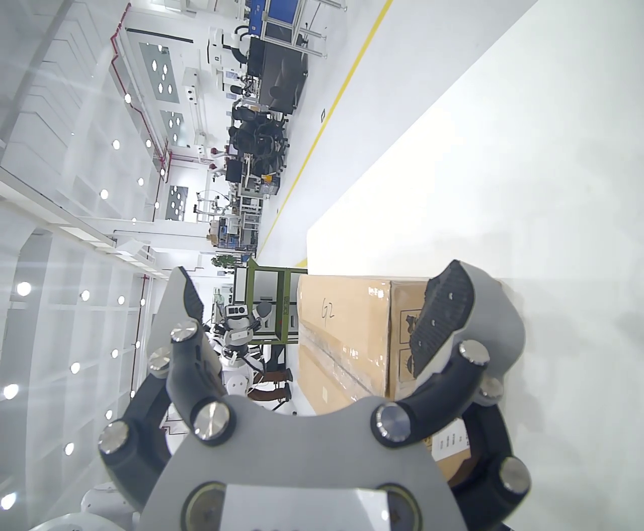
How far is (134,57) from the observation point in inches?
197.71

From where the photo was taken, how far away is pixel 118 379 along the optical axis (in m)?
6.238

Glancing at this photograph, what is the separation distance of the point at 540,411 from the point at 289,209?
4237 millimetres

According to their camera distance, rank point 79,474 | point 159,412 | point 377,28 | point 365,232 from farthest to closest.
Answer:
1. point 79,474
2. point 377,28
3. point 365,232
4. point 159,412

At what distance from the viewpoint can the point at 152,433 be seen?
0.068 meters

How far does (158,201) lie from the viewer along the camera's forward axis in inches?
260.82

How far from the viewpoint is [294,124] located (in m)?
4.549

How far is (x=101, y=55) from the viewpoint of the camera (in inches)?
170.15

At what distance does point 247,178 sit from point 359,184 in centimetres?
499.0

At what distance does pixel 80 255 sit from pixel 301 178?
5.940 m

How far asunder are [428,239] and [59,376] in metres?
7.595

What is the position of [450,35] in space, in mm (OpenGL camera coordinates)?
(724, 1163, -1142)

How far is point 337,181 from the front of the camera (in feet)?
8.075

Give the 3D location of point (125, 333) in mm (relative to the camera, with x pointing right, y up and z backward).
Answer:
(-5547, -2262, -6866)

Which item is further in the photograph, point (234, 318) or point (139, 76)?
point (139, 76)

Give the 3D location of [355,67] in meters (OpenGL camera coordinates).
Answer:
(0.406, 1.811, -2.197)

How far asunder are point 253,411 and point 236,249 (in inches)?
275.45

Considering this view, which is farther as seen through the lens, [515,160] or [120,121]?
[120,121]

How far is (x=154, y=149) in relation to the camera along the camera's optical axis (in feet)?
21.636

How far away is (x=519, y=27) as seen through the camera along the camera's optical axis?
24.8cm

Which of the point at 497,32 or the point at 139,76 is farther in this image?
the point at 139,76

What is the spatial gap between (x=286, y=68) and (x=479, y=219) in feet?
14.826

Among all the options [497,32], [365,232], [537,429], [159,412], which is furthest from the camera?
[497,32]
